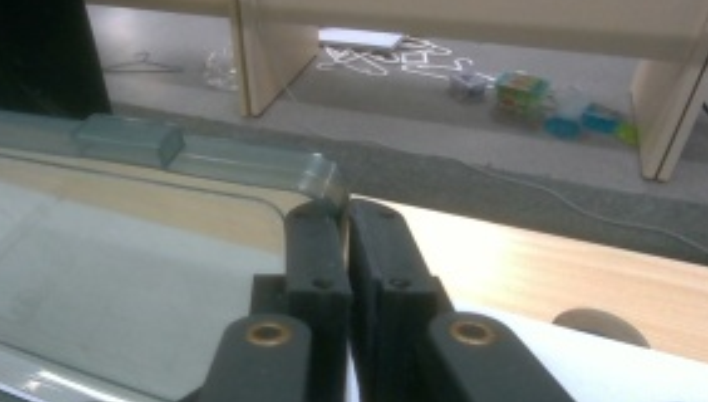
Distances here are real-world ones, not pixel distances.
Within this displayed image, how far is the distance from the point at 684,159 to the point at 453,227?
4.977 feet

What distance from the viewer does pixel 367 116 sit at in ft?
5.943

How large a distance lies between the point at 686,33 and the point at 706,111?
0.615m

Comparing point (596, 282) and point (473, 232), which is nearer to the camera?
point (596, 282)

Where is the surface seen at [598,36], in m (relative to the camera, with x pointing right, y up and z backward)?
(0.593, 0.402, -1.412)

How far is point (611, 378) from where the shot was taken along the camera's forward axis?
267mm

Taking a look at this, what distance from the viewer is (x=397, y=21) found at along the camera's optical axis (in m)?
1.518

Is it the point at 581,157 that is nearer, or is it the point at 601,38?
the point at 601,38

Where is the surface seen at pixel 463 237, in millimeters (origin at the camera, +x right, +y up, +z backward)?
(71, -24, -372)

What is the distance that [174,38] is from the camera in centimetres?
233.0

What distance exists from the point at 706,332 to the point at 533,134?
4.891 ft

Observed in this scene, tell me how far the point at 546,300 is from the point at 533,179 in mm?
1287

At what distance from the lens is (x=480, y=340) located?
69 millimetres

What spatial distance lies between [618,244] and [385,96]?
89.9cm

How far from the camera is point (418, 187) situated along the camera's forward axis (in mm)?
1518

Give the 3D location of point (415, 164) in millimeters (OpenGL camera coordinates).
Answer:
(171, 103, -1596)

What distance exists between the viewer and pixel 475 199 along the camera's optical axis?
4.851 feet

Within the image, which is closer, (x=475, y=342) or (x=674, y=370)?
(x=475, y=342)

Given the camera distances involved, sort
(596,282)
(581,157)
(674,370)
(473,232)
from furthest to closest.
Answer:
(581,157) > (473,232) > (596,282) > (674,370)

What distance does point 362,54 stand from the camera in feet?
7.267

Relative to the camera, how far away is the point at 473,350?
0.220 feet

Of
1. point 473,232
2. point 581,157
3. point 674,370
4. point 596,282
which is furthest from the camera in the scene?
point 581,157

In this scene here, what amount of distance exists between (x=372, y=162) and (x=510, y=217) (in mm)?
413
